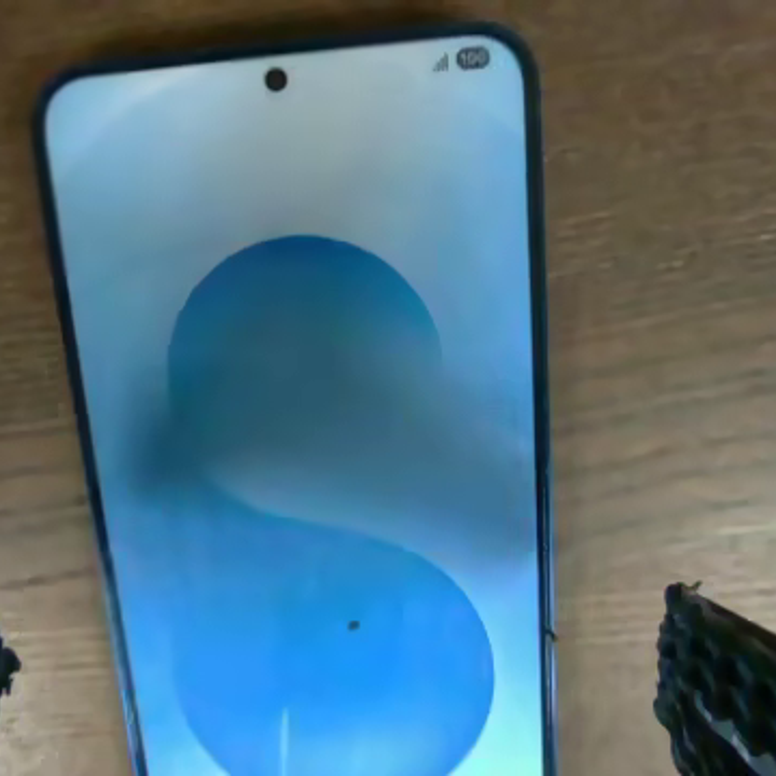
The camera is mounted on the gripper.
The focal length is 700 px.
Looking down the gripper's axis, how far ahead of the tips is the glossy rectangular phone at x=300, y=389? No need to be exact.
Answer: The glossy rectangular phone at x=300, y=389 is 3 centimeters ahead.
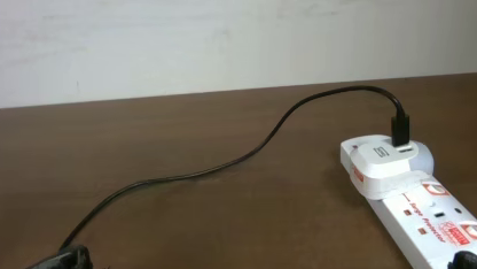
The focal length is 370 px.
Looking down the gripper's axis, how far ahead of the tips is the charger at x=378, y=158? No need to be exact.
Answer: The charger at x=378, y=158 is 21 centimeters ahead.
